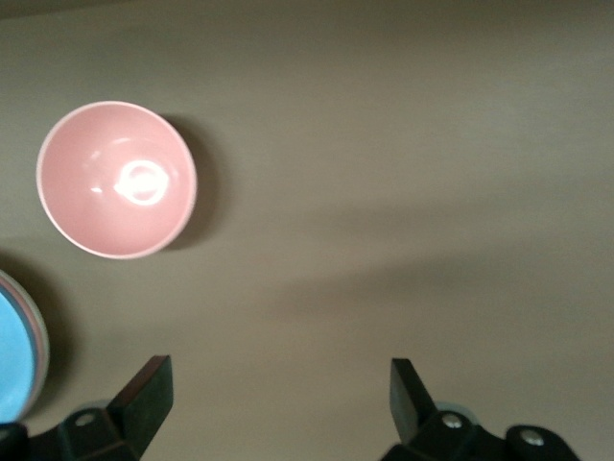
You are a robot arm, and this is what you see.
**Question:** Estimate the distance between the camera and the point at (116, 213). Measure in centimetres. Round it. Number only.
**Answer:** 36

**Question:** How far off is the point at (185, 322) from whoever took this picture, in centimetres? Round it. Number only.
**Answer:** 39

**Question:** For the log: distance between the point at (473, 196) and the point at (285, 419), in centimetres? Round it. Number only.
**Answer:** 31

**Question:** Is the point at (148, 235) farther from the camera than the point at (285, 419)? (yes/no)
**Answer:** No

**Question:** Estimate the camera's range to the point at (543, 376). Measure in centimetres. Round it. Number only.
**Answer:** 41

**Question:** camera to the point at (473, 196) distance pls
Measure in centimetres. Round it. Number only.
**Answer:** 39

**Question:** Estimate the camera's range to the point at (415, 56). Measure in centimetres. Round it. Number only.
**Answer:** 37

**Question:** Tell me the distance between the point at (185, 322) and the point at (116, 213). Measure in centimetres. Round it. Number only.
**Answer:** 13

